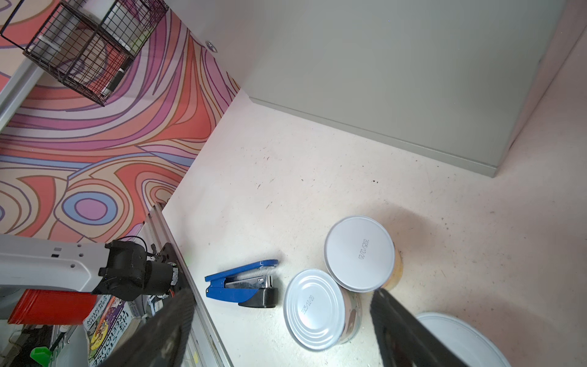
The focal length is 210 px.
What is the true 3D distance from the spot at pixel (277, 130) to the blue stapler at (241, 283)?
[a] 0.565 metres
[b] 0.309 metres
b

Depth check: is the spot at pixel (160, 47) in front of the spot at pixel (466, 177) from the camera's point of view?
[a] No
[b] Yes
a

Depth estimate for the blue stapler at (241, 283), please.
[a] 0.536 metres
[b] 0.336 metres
b

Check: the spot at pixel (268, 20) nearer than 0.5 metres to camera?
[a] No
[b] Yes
b

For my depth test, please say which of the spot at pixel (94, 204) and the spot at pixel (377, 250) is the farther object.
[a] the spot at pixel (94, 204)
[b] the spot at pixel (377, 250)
a

